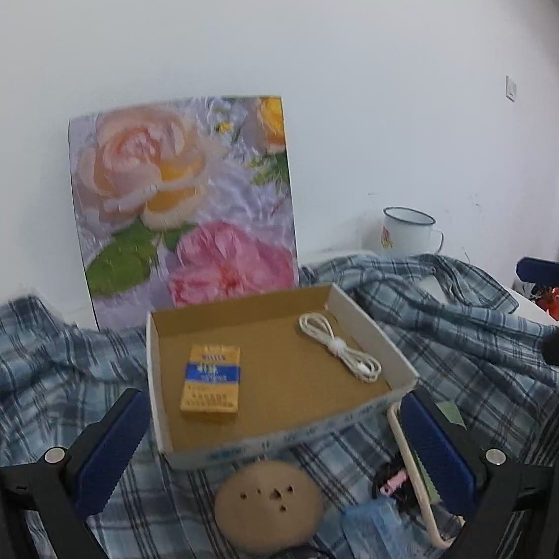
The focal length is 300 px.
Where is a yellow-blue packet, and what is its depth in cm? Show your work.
Pixel: (211, 379)
Opposite edges: (184, 377), (240, 380)
Size in pixels = √((240 − 184)² + (380 − 377)²) = 56 px
Real size ≈ 5.5 cm
Distance = focal length × real size ÷ size in pixels = 300 × 5.5 ÷ 56 = 29.5 cm
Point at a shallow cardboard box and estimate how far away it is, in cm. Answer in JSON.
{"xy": [277, 444], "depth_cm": 23.3}
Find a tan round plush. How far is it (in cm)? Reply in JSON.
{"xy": [269, 505], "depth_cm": 18.7}
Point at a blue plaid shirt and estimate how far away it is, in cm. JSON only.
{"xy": [29, 364], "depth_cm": 25.7}
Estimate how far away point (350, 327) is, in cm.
37.2
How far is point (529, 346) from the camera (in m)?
0.34
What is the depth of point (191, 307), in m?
0.34
